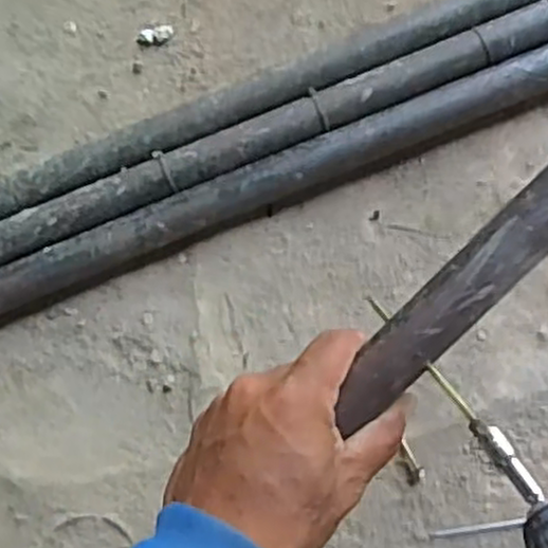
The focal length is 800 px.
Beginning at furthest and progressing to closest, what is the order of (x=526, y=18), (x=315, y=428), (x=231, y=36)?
(x=231, y=36)
(x=526, y=18)
(x=315, y=428)

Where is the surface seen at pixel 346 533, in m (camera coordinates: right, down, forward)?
(0.051, 0.183, 0.548)

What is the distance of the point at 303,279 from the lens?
0.587m

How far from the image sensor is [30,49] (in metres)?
0.654

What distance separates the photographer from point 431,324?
1.190 feet

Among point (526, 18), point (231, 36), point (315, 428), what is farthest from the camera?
point (231, 36)

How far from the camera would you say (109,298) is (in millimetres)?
605

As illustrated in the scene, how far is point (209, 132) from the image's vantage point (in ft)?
1.942

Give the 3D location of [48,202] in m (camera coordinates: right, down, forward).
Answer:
(-0.162, -0.050, 0.594)

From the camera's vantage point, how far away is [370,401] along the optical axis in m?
0.370

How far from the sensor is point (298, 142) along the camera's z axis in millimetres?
577

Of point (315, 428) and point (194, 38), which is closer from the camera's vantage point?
point (315, 428)

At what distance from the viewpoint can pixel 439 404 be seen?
1.807ft

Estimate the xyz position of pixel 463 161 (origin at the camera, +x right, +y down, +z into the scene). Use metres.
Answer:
(0.139, -0.082, 0.587)

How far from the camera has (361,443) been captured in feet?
1.212

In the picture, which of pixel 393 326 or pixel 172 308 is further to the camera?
pixel 172 308

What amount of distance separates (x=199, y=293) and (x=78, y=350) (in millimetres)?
100

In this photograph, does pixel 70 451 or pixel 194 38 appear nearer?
pixel 70 451

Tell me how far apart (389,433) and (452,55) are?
310 mm

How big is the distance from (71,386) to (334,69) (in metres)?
0.299

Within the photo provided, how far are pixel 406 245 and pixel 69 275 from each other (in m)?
0.245

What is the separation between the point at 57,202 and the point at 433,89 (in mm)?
281

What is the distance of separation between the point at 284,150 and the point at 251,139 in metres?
0.025
